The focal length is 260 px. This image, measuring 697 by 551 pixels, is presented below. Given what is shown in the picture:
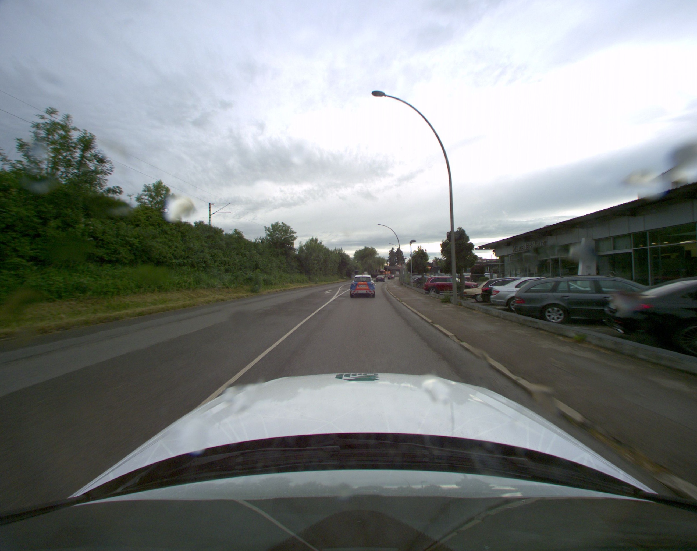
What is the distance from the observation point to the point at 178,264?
17060 millimetres

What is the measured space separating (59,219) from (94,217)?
8.77 ft

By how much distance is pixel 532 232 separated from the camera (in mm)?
23094

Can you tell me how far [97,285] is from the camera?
10349 mm

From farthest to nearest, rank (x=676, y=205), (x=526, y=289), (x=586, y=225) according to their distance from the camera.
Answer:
(x=586, y=225), (x=676, y=205), (x=526, y=289)

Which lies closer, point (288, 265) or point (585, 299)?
point (585, 299)

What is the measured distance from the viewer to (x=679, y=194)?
12.4 metres

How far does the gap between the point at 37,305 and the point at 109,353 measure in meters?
6.29

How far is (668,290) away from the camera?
516 centimetres

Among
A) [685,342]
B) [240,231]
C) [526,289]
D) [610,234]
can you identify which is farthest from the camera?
[240,231]

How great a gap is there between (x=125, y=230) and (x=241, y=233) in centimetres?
1447

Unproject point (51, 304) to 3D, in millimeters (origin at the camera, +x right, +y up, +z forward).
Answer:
(-10130, -1024, 8747)

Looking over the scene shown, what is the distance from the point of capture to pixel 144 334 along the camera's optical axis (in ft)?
21.9

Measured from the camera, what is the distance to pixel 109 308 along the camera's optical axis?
10.2 m

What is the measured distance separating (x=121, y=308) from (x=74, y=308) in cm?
139

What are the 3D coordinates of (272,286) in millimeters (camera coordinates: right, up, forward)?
(-8567, -1289, 27655)

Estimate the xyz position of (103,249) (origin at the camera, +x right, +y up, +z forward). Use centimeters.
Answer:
(-1122, 107, 1172)

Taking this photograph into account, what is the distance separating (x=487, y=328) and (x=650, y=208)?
54.2 ft

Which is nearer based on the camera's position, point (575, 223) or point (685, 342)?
point (685, 342)

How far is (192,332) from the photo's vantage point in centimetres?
682

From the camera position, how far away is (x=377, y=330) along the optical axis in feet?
23.5

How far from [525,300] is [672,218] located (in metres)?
12.8

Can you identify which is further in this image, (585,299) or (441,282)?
(441,282)
